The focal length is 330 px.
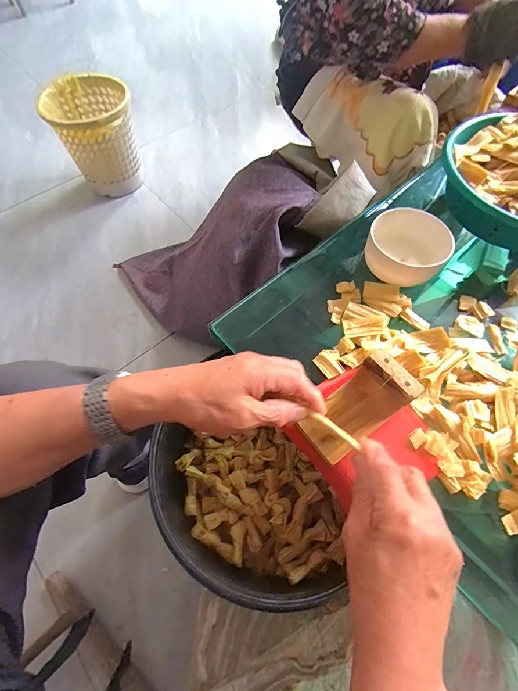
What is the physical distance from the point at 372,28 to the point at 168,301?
27.97 inches

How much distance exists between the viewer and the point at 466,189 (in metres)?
0.464

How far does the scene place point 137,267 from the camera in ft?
3.301

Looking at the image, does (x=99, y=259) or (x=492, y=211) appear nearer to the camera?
(x=492, y=211)

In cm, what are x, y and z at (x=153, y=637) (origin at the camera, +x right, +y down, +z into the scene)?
(-20.3, 56.2, 63.9)

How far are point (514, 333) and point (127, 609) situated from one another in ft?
2.716

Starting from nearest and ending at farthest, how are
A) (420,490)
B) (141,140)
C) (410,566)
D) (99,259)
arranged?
(410,566) → (420,490) → (99,259) → (141,140)

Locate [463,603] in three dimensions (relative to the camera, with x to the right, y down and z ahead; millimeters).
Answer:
(332, 418, 541)

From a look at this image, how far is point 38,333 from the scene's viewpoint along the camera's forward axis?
947mm

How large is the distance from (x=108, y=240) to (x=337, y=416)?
1006 mm

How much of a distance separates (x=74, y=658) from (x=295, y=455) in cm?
54.5

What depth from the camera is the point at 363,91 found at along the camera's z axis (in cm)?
70.5

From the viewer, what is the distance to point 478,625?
0.528 meters

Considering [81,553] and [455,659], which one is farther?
[81,553]

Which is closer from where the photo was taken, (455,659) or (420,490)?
(420,490)

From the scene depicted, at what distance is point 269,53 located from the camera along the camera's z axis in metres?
1.843

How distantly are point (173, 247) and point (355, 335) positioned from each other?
2.501 feet

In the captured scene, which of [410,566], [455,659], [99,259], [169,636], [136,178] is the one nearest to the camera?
[410,566]

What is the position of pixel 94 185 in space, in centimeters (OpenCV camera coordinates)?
(-55.4, -54.2, 112.1)

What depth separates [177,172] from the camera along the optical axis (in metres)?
1.239

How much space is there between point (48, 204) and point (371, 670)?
1.359 metres

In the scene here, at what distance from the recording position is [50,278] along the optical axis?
1.009 metres

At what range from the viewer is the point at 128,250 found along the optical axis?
1110 mm
